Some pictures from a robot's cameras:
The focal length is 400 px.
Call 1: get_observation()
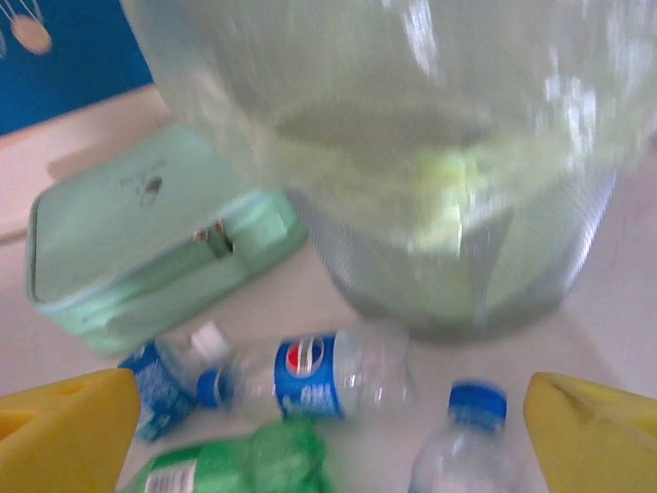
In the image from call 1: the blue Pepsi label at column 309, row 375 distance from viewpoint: 25.3 cm.
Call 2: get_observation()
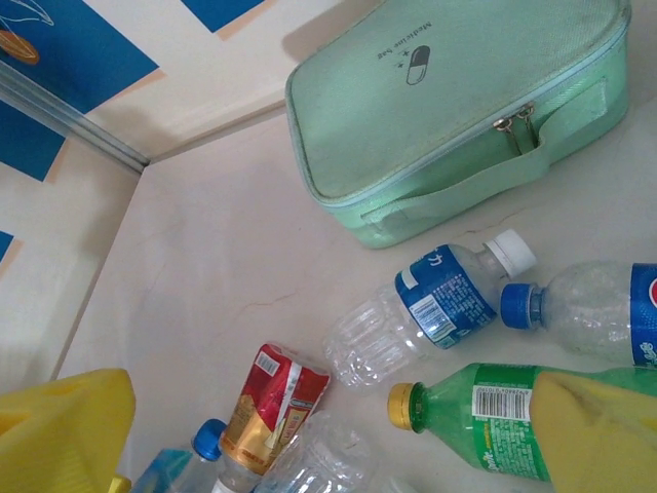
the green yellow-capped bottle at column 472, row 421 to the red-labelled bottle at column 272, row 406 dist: 15.5 cm.
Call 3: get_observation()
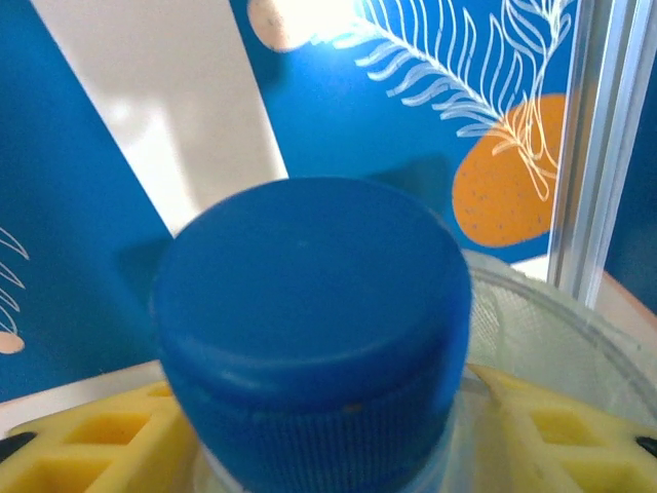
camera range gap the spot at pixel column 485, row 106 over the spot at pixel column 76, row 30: 6.8 cm.
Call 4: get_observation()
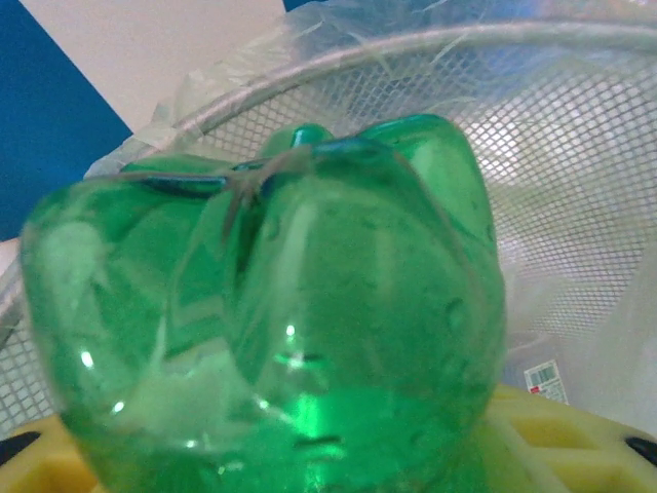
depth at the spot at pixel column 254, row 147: 14.2 cm.
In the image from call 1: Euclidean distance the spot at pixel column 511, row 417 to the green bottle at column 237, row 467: 17.1 cm.
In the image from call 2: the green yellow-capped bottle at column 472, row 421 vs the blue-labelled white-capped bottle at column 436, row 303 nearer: The green yellow-capped bottle.
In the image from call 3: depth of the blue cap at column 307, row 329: 5.4 cm.
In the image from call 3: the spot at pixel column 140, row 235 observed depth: 37.4 cm.
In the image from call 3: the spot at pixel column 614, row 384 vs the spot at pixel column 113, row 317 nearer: The spot at pixel column 614, row 384.
